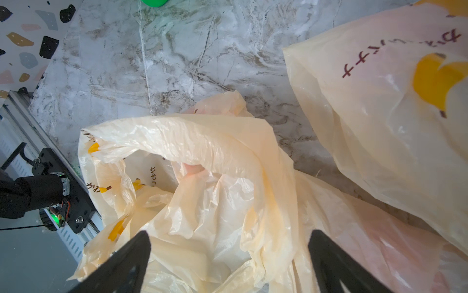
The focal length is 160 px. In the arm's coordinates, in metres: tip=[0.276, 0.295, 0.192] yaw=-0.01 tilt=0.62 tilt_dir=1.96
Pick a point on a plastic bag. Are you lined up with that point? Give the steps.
Plastic bag: pixel (221, 213)
Going straight down, the gripper lands at: (260, 191)
Gap right in the picture ≈ -0.048 m
Gap up in the picture ≈ -0.021 m
Picture right, in the arm's axes = (cos(yaw), sin(yaw)) = (cos(-0.01), sin(-0.01)) = (1.000, -0.010)
Picture up, in the arm's axes = (-sin(yaw), cos(yaw)) = (0.010, 1.000)
Move = gap right × picture right + gap up × picture up = -0.048 × (1.000, -0.010) + (-0.021) × (0.010, 1.000) = (-0.048, -0.021) m
New position = tip + move = (0.276, 0.295) + (-0.048, -0.021) = (0.228, 0.274) m
Distance to move = √((-0.048)² + (-0.021)²) = 0.052 m
Lined up (within 0.02 m)? 0.052 ≥ 0.02, so no
